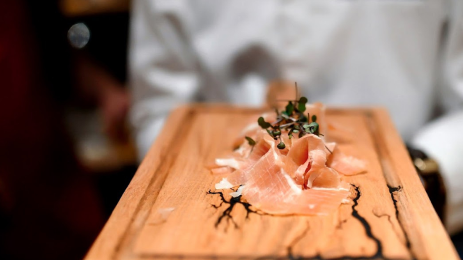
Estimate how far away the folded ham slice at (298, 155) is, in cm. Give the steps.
Edges: (212, 168), (366, 168)
True size ≈ 18.4 cm
Size in pixels = 366 - 212 = 154 px
Focal length ≈ 510 px
Distance = focal length * true size / size in pixels = 510 * 18.4 / 154 = 60.9 cm
